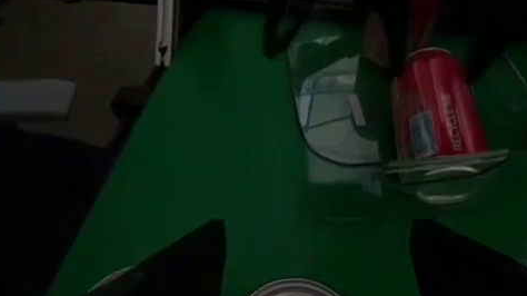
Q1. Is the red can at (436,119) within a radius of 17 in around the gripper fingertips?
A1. yes

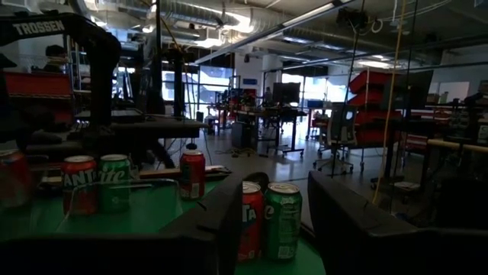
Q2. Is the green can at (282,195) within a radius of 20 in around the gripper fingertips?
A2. yes

